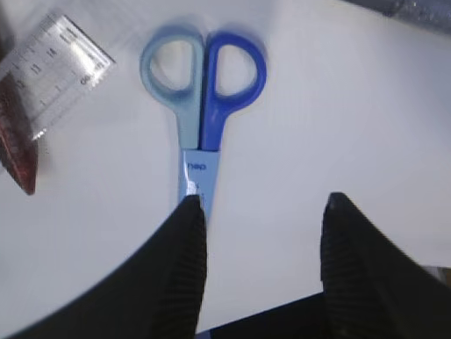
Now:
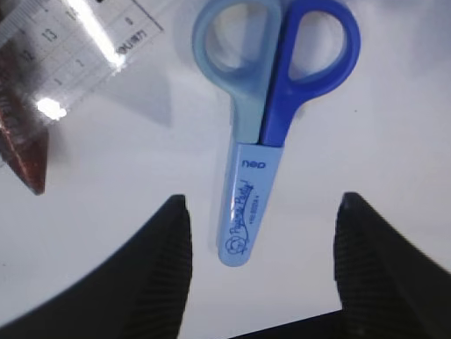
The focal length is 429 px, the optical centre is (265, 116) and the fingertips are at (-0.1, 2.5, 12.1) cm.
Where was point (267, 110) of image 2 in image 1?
[202, 122]
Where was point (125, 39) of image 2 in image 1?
[89, 69]
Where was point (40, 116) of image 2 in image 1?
[31, 130]
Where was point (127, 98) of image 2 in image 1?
[95, 117]
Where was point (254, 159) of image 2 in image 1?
[196, 162]
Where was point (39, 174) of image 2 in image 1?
[30, 177]
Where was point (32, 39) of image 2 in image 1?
[24, 72]
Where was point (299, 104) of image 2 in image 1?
[227, 116]
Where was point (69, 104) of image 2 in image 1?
[52, 120]
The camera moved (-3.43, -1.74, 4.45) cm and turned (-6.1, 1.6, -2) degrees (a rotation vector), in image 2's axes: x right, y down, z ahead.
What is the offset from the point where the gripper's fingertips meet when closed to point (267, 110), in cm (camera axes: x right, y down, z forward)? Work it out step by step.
In image 1: (202, 122)
Lens distortion: small
With the camera's turn undone = (202, 122) rotated by (6.1, -1.6, 2) degrees = (190, 74)
Disparity in x = 190 − 267 = -77 px
Pixels from centre = 190 − 265 = -75 px
Depth = (focal length × move right − pixels from centre × move ahead) / disparity = (429 × (-3.43) − (-75) × 4.45) / (-77) = (-1471.47 − (-333.75)) / (-77) = -1137.72 / (-77) = 14.8 cm
Right of the camera = (x − centre x) × depth / focal length = (267 − 265) × 14.8 / 429 = 0.1 cm
Down from the camera = (y − centre y) × depth / focal length = (110 − 116) × 14.8 / 429 = -0.2 cm
From the fingertips = (right, down, depth) − fingertips = (0.1, -0.2, 14.8) − (-0.1, 2.5, 12.1) = (0.2, -2.7, 2.7) cm
If I closed now, would that point be between the fingertips? no
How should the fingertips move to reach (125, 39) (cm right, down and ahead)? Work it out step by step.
In image 1: (89, 69)
Lens distortion: small
With the camera's turn undone = (89, 69) rotated by (6.1, -1.6, 2) degrees = (74, 15)
Disparity in x = 74 − 125 = -51 px
Pixels from centre = 74 − 265 = -191 px
Depth = (focal length × move right − pixels from centre × move ahead) / disparity = (429 × (-3.43) − (-191) × 4.45) / (-51) = (-1471.47 − (-849.95)) / (-51) = -621.52 / (-51) = 12.2 cm
Right of the camera = (x − centre x) × depth / focal length = (125 − 265) × 12.2 / 429 = -4.0 cm
Down from the camera = (y − centre y) × depth / focal length = (39 − 116) × 12.2 / 429 = -2.2 cm
From the fingertips = (right, down, depth) − fingertips = (-4.0, -2.2, 12.2) − (-0.1, 2.5, 12.1) = (-3.9, -4.7, 0.1) cm
If I closed now, would that point be between the fingertips? no
